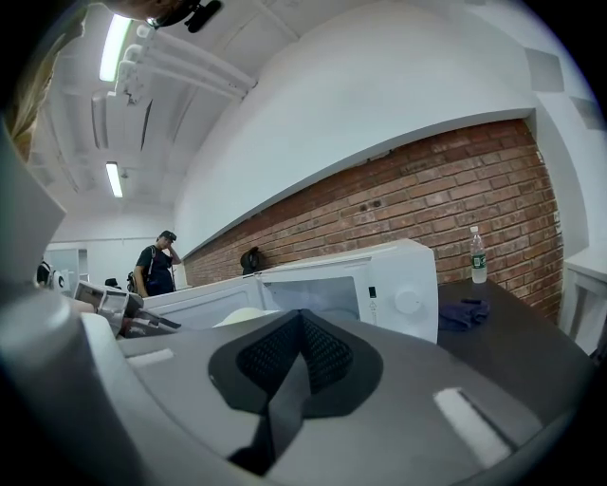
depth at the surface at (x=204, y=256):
203.7 centimeters
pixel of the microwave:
(x=379, y=284)
